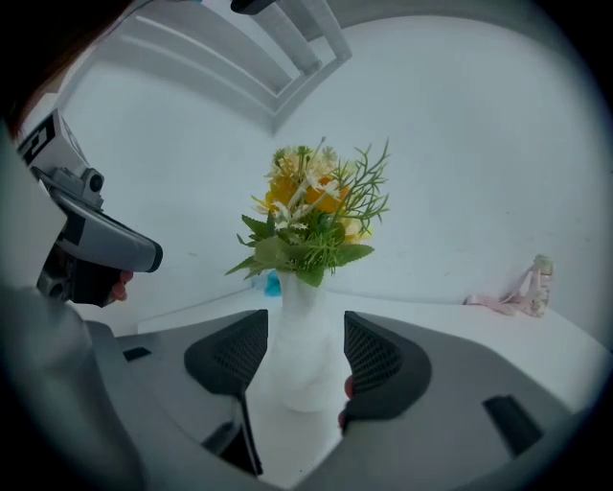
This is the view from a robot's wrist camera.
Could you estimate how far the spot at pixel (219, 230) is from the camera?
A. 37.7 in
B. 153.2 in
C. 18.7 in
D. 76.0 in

C. 18.7 in

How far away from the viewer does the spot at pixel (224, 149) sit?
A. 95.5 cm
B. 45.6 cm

B. 45.6 cm

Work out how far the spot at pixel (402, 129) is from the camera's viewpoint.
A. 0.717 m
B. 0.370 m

B. 0.370 m

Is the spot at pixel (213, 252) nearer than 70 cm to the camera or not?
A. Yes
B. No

A. Yes

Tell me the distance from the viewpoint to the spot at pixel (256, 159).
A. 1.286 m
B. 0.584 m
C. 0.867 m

B. 0.584 m

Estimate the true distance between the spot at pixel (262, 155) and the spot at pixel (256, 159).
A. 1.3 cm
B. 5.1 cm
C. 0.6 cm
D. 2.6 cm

B. 5.1 cm

